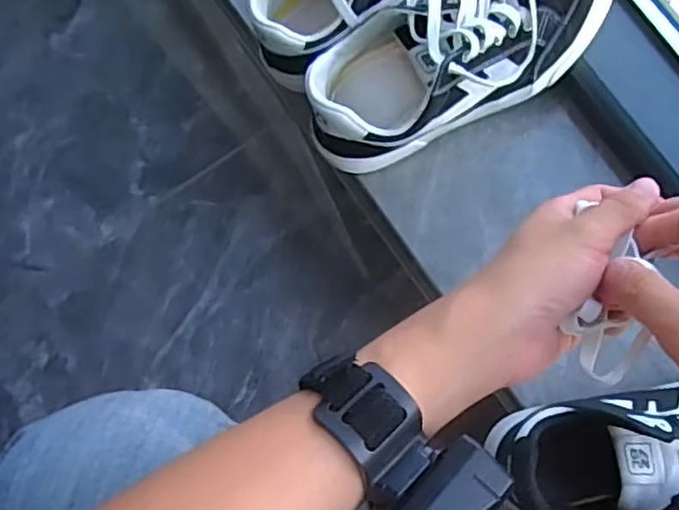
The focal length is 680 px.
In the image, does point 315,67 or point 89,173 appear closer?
point 315,67

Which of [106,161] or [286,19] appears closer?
[286,19]

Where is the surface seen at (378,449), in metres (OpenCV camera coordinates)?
(0.016, 0.079, 0.273)

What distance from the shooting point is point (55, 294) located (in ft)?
2.63

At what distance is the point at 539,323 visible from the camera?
0.31 metres

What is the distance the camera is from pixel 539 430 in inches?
18.01

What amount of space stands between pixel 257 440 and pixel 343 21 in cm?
40.8

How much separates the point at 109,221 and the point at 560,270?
0.61 metres

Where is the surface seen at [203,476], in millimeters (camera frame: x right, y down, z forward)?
(-49, 82, 256)

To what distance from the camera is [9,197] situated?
2.760 feet

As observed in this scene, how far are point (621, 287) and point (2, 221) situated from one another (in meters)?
0.73

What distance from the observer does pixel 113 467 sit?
306 mm

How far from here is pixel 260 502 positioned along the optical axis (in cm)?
25.2

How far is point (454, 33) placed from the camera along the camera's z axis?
532 millimetres

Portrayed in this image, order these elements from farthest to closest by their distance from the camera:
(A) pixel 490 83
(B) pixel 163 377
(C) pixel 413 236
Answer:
(B) pixel 163 377 > (C) pixel 413 236 > (A) pixel 490 83

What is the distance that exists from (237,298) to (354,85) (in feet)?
0.91

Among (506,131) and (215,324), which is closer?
(506,131)

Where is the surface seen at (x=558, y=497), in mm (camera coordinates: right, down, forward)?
(170, 189, 501)

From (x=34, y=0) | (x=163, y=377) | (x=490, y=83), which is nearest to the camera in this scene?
(x=490, y=83)

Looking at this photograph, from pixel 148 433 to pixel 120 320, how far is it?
0.49 meters

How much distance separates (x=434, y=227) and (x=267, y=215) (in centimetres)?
24.0

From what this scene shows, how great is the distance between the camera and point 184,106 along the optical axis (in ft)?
2.74

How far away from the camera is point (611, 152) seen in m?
0.59
